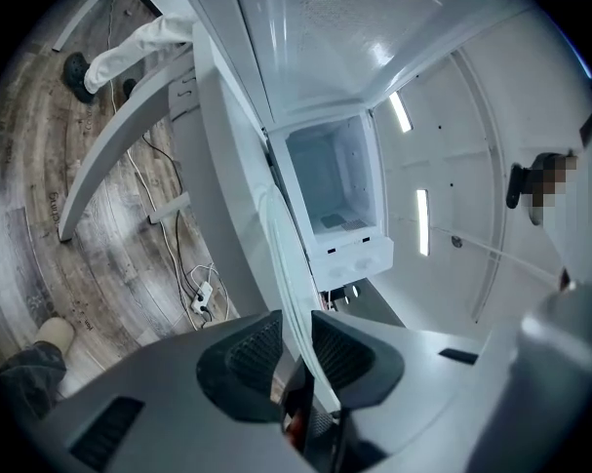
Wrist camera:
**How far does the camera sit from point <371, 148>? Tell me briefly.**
11.3 inches from the camera.

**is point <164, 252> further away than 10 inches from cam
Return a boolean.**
True

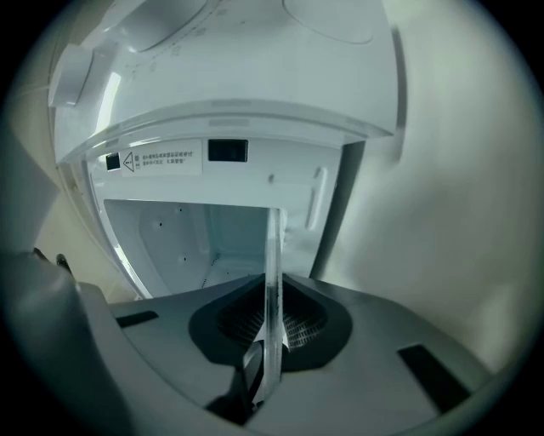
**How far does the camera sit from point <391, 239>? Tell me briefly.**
2.2 inches from the camera.

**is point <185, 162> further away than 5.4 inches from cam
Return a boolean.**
False

